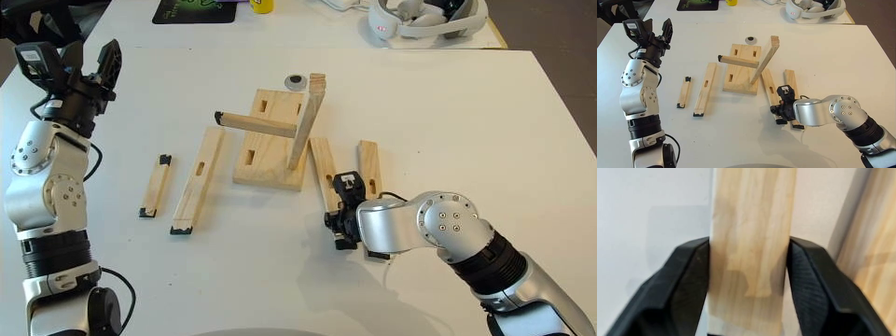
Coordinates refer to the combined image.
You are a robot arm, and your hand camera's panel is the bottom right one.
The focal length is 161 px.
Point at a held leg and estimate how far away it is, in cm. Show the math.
Pixel: (754, 207)
Opposite edges: (712, 218), (790, 226)
Size in pixels = √((790 - 712)² + (226 - 218)²) = 78 px
True size ≈ 3.9 cm
Depth = focal length × true size / size in pixels = 161 × 3.9 / 78 = 8.0 cm
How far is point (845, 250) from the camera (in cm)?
9.9
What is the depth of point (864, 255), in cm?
9.1
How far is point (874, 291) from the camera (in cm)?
9.1
